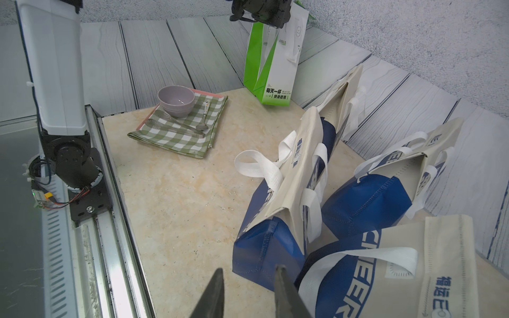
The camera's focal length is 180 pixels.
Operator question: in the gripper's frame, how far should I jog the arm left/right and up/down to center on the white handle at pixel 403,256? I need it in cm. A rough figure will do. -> 16 centimeters right, 7 centimeters down
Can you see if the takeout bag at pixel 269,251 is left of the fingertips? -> no
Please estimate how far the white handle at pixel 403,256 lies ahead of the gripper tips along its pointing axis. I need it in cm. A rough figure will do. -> ~7 centimeters
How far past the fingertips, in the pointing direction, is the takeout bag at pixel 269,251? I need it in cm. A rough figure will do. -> ~10 centimeters
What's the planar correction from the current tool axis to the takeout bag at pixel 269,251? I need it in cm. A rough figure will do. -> 2 centimeters right, 11 centimeters down
